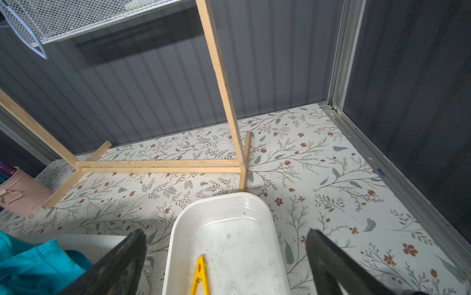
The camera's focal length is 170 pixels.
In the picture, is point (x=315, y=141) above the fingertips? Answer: yes
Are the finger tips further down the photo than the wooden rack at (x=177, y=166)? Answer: yes
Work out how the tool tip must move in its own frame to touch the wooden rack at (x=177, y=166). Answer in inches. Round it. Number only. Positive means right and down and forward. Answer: (-6, 6, 12)
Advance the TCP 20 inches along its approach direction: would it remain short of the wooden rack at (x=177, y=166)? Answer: no
